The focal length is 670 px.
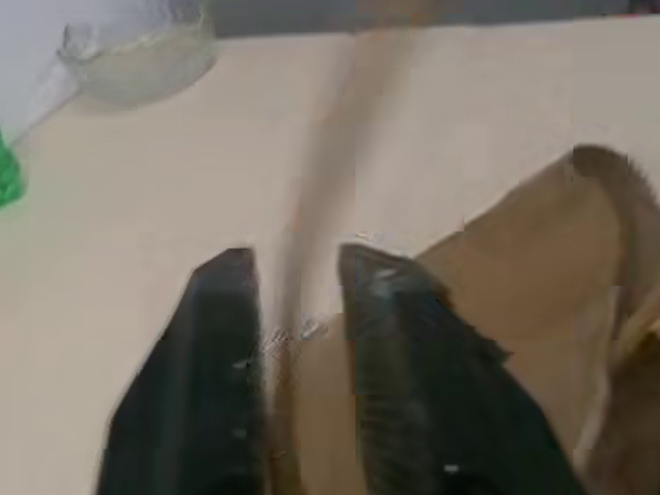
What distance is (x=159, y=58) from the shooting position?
60.9cm

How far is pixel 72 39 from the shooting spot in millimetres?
672

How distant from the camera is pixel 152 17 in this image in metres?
0.725

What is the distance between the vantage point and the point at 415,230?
39.5 centimetres

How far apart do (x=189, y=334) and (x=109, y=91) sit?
23.87 inches

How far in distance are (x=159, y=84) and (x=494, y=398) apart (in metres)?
0.608

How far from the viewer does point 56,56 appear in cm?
66.0

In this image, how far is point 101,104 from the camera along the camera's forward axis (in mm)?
653

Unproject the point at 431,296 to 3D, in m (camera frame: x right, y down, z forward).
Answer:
(0.012, 0.006, 0.083)

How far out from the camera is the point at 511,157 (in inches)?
17.36

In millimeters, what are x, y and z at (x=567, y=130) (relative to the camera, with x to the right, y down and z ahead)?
(153, -77, 454)

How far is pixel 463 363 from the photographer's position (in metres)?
0.074

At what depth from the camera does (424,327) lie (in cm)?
7.7

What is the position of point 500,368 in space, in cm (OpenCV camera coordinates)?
(1.8, 1.3, 7.5)
